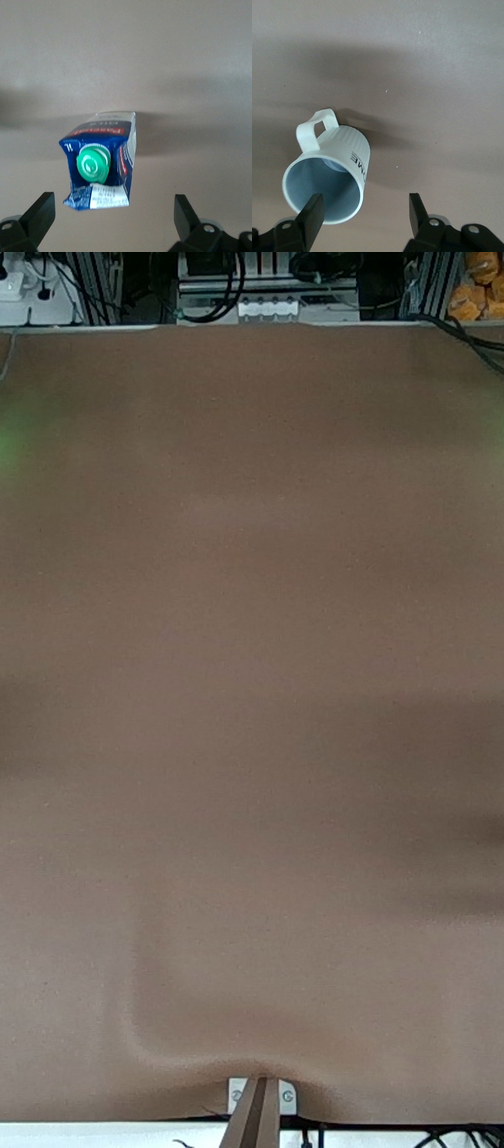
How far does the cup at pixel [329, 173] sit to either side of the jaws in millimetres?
Probably 59 mm to the left.
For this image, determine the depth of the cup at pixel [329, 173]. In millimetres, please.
I'd say 281 mm.
